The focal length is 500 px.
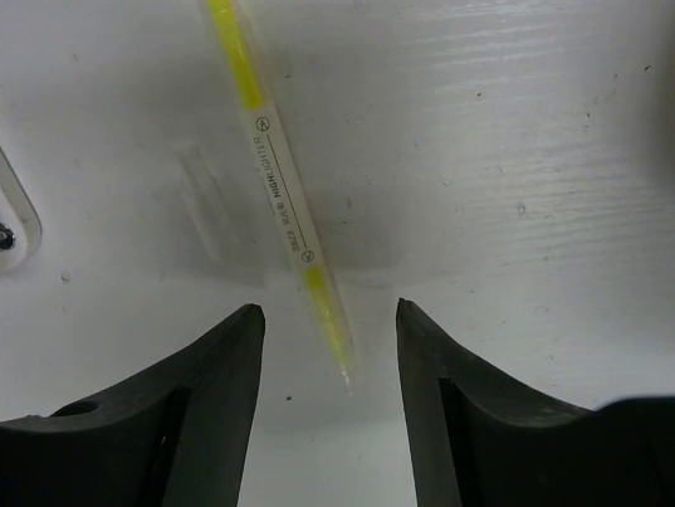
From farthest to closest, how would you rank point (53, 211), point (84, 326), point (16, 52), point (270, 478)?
point (270, 478)
point (84, 326)
point (53, 211)
point (16, 52)

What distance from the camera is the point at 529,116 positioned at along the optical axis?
0.131 meters

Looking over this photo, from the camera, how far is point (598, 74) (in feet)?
0.410

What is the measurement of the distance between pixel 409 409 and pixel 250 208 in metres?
0.072

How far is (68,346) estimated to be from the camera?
179 millimetres

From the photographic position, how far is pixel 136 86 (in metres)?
0.130

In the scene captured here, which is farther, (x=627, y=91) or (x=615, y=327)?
(x=615, y=327)

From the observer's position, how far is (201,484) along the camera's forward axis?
0.287 feet

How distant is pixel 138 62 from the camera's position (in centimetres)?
12.7

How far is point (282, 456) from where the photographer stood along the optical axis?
20.9 centimetres

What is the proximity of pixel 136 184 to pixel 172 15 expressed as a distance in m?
0.049

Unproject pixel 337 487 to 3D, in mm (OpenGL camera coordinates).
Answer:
(0, -103, -219)

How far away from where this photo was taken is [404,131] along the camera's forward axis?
5.29 inches

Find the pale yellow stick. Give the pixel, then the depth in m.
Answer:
[272, 164], 0.141 m

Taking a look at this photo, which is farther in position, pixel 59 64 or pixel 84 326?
pixel 84 326

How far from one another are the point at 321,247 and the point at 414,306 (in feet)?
0.118

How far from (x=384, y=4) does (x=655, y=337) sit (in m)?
0.144

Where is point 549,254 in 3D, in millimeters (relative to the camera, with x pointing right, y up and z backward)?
(66, 0, -154)
